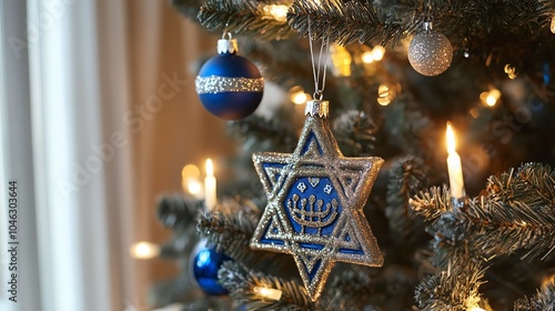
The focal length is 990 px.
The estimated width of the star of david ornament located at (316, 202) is 0.07 meters.
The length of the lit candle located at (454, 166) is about 0.05 meters.
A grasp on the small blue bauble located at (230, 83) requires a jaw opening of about 0.05 meters.
